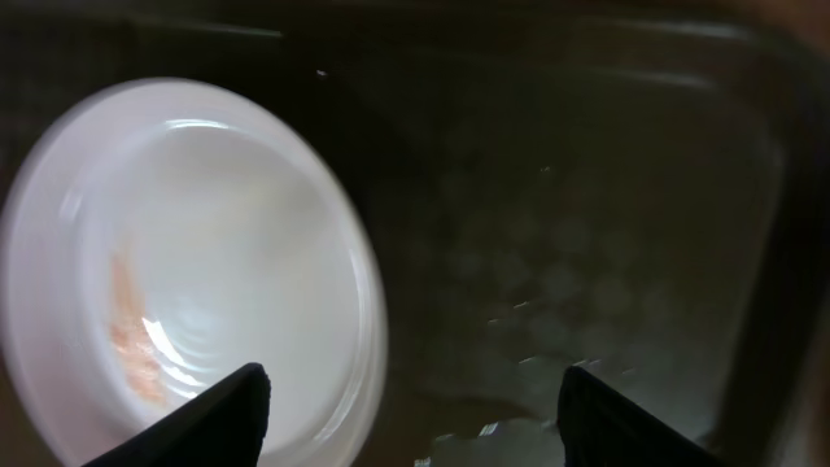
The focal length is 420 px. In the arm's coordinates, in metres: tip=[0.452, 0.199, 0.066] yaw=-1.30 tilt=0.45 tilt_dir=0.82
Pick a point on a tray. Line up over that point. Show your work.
Tray: at (582, 234)
Going straight down, the gripper lands at: (458, 312)
Error right in the picture ≈ 0.045 m
Error up in the picture ≈ 0.032 m
Picture right, in the arm's axes = (cos(yaw), sin(yaw)) = (cos(-1.30), sin(-1.30)) = (0.267, -0.964)
Picture up, in the arm's axes = (-sin(yaw), cos(yaw)) = (0.964, 0.267)
Move = error right * picture right + error up * picture up = 0.045 * (0.267, -0.964) + 0.032 * (0.964, 0.267) = (0.043, -0.035) m
Target = tip + move = (0.452, 0.199) + (0.043, -0.035) = (0.495, 0.164) m
Distance to move = sqrt(0.043^2 + (-0.035)^2) = 0.055 m
Lined up before moving (within 0.02 m)? 0.055 >= 0.02, so no
